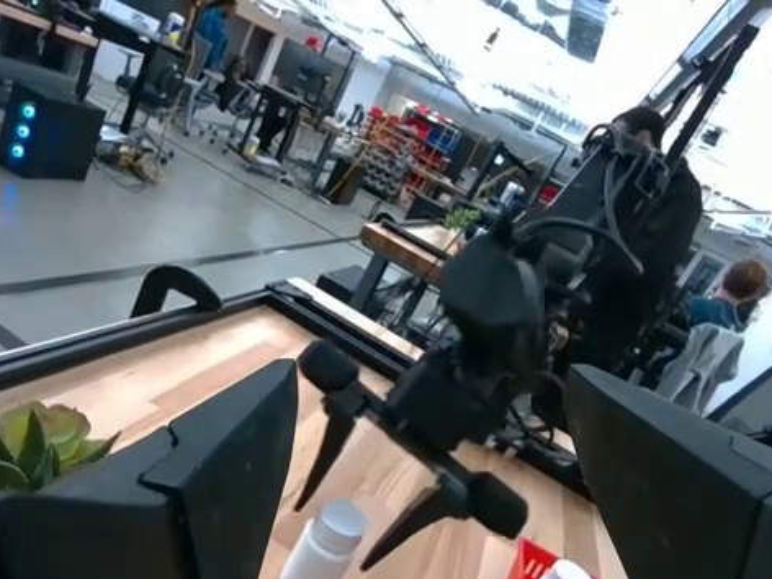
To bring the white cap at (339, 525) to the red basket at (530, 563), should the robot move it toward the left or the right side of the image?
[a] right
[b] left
a
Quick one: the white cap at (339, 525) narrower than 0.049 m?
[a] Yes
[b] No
a
